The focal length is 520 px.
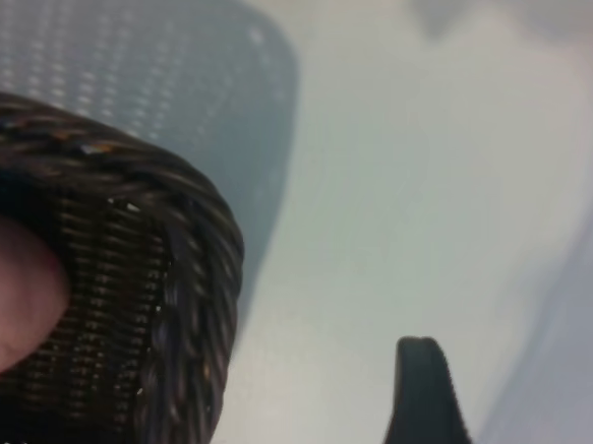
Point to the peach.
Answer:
(13, 307)

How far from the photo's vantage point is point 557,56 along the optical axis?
0.704 ft

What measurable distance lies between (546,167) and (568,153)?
0.01m

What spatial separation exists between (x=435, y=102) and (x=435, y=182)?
0.110ft

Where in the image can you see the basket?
[187,246]

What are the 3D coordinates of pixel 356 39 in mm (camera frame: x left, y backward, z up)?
(-24, -204, 72)

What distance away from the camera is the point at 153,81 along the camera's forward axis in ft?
0.66

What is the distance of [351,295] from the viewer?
231 millimetres

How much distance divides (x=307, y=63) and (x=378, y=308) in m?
0.11

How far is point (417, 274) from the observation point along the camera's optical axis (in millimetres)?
231

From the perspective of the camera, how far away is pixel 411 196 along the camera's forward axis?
222mm

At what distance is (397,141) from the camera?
0.21m

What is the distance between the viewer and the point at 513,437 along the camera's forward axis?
26.7cm

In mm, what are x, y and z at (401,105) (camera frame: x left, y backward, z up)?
(-43, -212, 48)

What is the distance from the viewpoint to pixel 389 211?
22.3cm
